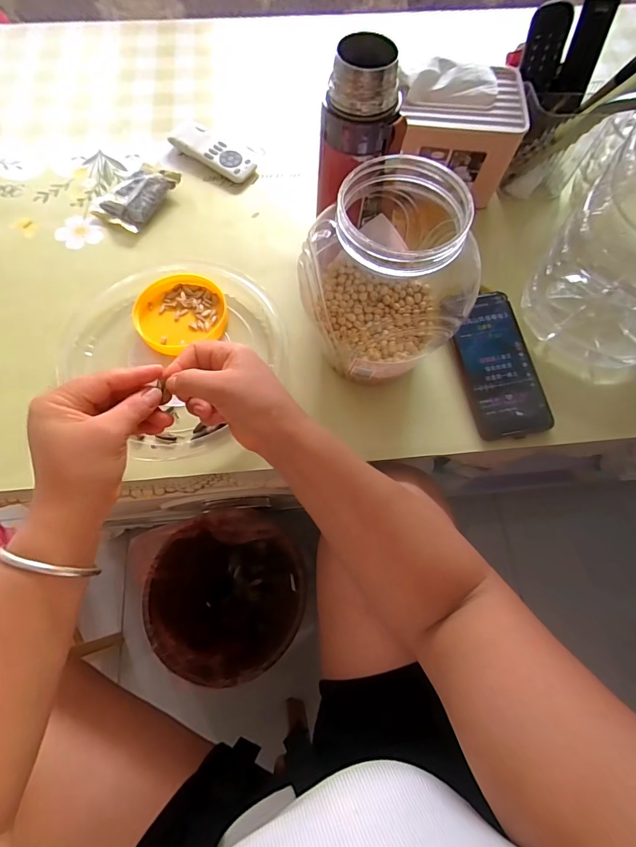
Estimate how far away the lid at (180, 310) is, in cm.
44.6
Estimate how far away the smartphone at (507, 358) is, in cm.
42.7
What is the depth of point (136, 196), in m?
0.50
